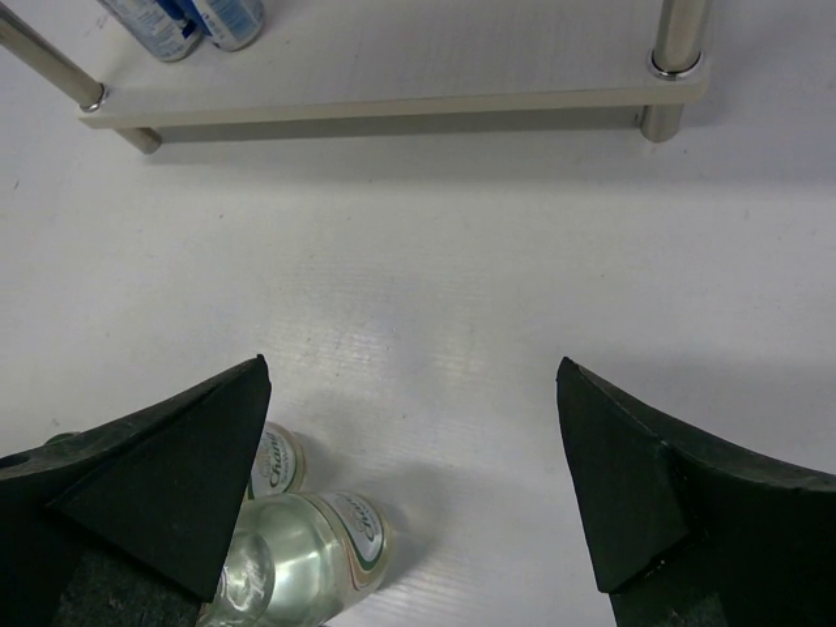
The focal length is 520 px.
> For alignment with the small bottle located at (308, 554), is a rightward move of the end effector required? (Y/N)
N
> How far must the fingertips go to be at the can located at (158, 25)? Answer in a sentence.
The gap between the jaw tips and the can located at (158, 25) is about 40.0 cm.
